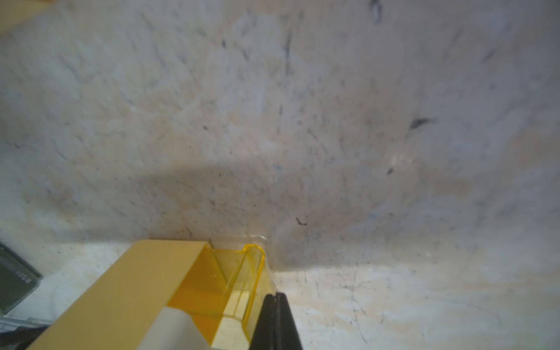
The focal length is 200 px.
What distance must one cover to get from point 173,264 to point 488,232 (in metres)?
0.124

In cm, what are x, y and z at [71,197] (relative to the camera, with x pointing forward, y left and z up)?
(10.9, 11.4, -0.8)

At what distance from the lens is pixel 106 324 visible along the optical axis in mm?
74

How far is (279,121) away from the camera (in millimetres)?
62

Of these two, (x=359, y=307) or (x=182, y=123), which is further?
(x=359, y=307)

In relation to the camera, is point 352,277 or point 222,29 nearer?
point 222,29

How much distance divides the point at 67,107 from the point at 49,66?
1.3 centimetres

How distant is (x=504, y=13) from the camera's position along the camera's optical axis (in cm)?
4.0

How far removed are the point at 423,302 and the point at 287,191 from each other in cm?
8.1

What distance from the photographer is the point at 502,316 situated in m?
0.083

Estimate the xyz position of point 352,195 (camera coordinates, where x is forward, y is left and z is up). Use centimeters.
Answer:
(6.9, -2.7, -0.5)

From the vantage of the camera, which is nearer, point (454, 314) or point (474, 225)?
point (474, 225)

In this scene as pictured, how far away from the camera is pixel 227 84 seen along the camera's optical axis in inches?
2.33

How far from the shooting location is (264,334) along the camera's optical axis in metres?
0.065

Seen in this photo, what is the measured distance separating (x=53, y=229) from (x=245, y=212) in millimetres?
149

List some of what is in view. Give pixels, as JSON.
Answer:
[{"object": "clear yellow tray", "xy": [239, 282]}]

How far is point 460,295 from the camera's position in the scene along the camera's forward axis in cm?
8.2

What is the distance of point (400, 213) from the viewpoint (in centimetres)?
6.9
